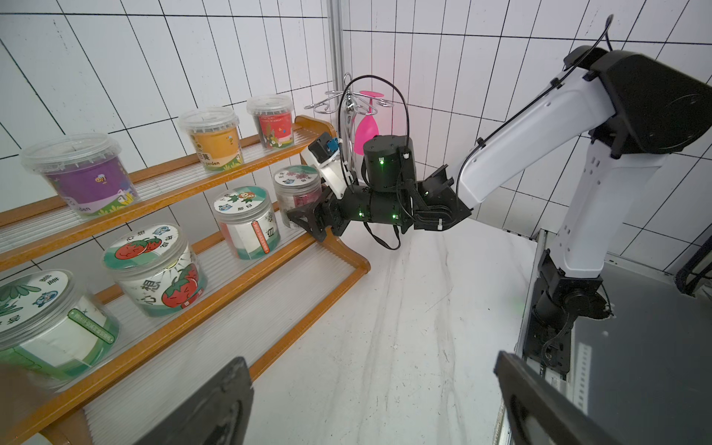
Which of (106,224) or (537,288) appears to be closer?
(106,224)

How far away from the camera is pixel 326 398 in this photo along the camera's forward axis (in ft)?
1.279

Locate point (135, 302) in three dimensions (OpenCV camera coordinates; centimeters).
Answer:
(-29.4, 9.3, 31.4)

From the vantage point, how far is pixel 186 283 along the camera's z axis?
13.01 inches

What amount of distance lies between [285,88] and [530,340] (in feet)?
2.696

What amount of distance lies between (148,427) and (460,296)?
1.831ft

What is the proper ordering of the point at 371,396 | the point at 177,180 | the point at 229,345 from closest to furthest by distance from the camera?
1. the point at 177,180
2. the point at 371,396
3. the point at 229,345

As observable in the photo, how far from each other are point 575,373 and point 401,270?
0.347 m

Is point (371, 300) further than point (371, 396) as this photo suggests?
Yes

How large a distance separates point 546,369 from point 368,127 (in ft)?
2.258

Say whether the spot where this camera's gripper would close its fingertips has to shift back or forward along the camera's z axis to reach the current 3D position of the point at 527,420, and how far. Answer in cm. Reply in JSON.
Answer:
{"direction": "back", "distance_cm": 1.9}

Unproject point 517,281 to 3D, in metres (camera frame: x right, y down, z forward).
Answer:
(0.341, 0.124, 0.572)

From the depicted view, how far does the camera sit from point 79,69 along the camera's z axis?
0.385 meters

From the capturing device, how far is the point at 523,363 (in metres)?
0.083

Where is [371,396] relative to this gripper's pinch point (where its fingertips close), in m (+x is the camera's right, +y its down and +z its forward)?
(0.004, 0.204, 0.297)

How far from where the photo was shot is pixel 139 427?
0.356 meters

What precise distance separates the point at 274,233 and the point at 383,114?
1.836 feet

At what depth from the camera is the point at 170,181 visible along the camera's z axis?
0.321 m

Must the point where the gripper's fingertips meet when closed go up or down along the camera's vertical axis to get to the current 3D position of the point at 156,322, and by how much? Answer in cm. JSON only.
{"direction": "down", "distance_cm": 7.0}

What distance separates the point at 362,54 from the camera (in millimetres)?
764

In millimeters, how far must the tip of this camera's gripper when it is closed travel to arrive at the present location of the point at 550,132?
314

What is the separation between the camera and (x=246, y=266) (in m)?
0.400

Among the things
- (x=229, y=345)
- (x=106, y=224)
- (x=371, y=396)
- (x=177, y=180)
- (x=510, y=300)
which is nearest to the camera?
(x=106, y=224)

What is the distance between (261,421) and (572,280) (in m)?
0.521

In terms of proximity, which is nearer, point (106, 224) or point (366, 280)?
point (106, 224)

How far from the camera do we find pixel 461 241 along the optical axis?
66.9 cm

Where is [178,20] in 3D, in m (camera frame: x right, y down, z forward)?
(-0.359, -0.358, 0.472)
